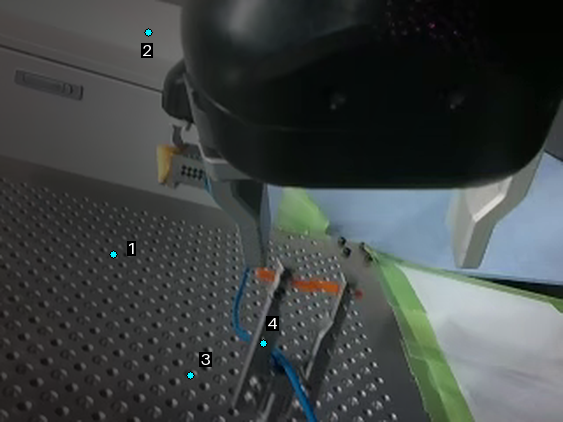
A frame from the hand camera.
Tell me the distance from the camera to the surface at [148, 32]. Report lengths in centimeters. 117.4 cm
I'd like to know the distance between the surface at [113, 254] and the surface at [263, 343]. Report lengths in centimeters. 33.2 cm
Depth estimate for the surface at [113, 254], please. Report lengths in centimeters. 49.6 cm
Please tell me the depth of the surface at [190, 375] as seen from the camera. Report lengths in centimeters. 37.6 cm
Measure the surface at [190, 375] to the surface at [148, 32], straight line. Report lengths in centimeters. 96.2 cm
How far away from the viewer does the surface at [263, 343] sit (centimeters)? 19.7 cm
